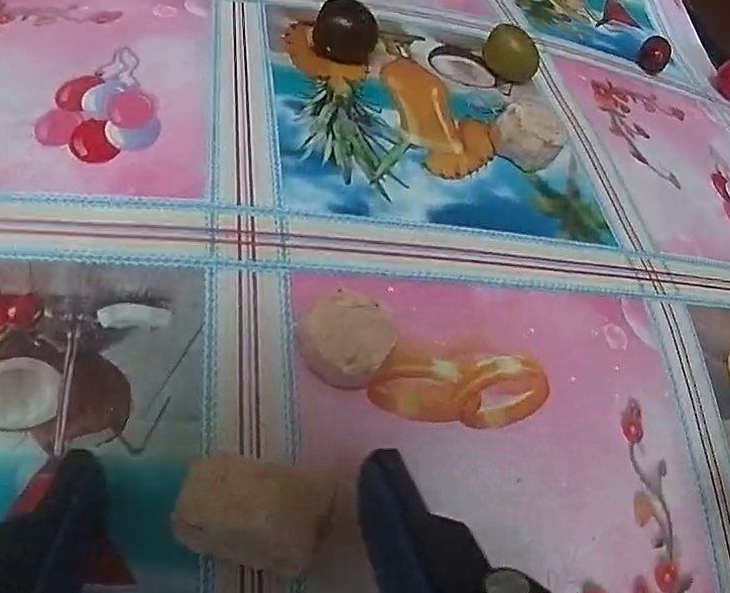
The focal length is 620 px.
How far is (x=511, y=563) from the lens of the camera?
136mm

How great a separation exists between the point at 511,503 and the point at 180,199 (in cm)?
12.1

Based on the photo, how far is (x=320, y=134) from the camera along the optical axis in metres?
0.201

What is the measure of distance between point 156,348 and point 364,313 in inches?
1.96

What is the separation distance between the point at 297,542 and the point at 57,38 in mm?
200

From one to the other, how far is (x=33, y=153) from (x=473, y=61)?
0.190 meters

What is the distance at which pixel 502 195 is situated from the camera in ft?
0.686

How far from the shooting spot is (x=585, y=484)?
6.06 inches

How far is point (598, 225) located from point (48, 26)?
0.222 m

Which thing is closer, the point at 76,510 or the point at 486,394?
the point at 76,510

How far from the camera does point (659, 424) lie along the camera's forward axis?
0.173m

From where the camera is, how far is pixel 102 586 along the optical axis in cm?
10.7

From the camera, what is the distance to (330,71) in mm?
226

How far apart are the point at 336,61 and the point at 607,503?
18.3 cm

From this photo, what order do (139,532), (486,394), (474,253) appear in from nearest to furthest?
(139,532) < (486,394) < (474,253)

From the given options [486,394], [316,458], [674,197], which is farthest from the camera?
[674,197]

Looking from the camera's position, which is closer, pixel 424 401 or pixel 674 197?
pixel 424 401

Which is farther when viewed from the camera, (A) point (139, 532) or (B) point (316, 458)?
(B) point (316, 458)

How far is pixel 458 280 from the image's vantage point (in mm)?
180

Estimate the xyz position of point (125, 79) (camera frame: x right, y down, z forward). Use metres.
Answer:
(-0.080, -0.076, 0.194)

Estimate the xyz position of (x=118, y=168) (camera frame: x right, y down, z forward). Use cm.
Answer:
(-7.1, -3.8, 16.8)

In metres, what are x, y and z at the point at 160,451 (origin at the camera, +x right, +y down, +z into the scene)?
(-0.043, 0.034, 0.126)

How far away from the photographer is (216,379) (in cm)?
14.0
